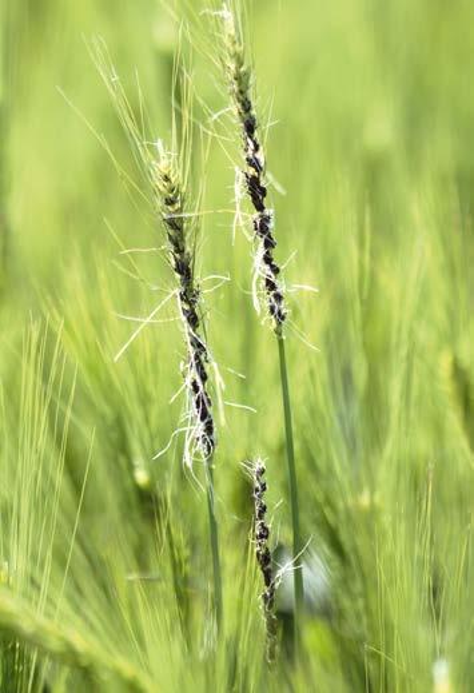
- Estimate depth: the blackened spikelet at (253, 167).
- 617 mm
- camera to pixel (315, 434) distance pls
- 739 mm
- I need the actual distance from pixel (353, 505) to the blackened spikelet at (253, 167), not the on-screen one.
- 150 mm
